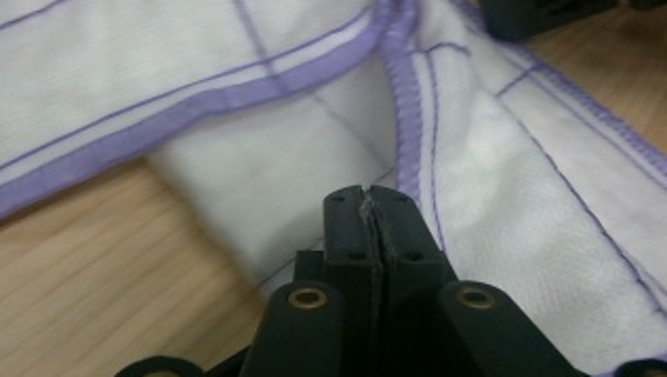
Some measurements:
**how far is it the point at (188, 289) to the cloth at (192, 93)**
~47 mm

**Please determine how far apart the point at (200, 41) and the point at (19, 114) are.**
~45 mm

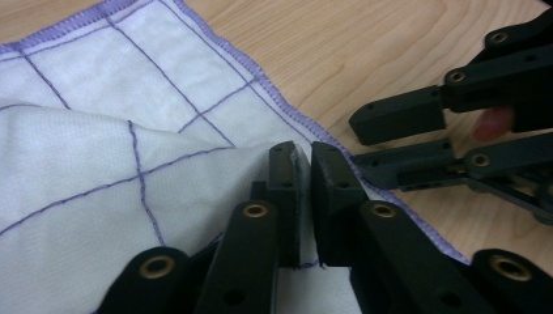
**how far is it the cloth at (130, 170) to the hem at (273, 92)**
~87 mm

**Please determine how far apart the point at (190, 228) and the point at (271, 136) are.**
~65 mm

